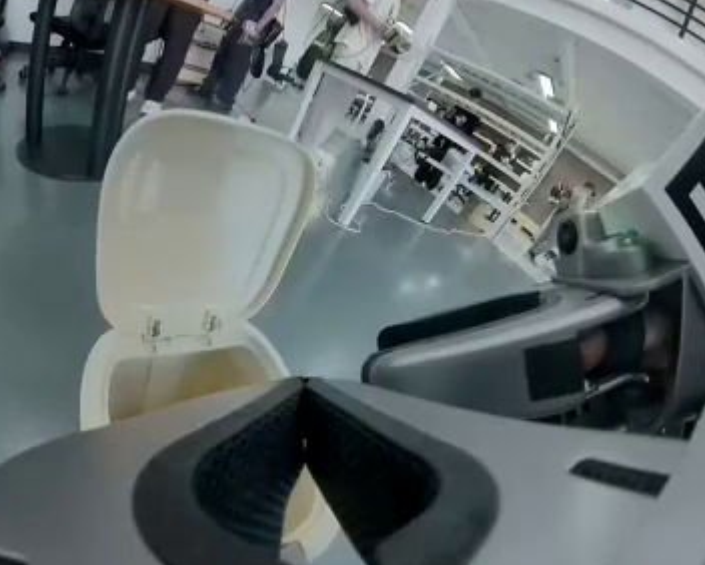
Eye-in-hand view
The estimated depth of the spot at pixel (x=117, y=23) from the camera is 54.5cm.
Measured from the camera, the spot at pixel (x=29, y=197) is 62.5cm away.
In camera coordinates, the spot at pixel (x=227, y=265) has a depth of 28.8cm.
The spot at pixel (x=87, y=139) and the spot at pixel (x=227, y=265) are 139.9cm apart.
The distance from the camera to the spot at pixel (x=53, y=413) comes out to 40.8cm.
The spot at pixel (x=417, y=245) has a depth from the camera of 199.6cm.
In this image, the depth of the spot at pixel (x=407, y=209) is roughly 249.4cm.
